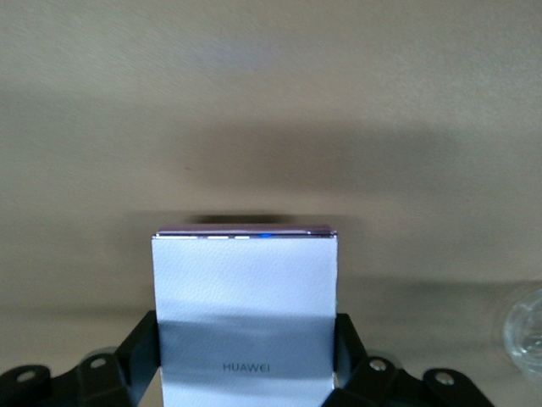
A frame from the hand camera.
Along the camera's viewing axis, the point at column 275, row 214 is 16.8 cm out.
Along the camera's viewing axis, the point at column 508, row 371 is 20.3 cm out.
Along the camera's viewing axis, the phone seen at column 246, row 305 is 13.1 cm out.
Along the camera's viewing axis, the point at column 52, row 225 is 16.5 cm out.
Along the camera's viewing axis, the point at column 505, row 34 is 14.8 cm out.
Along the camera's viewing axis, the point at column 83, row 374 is 10.3 cm out.
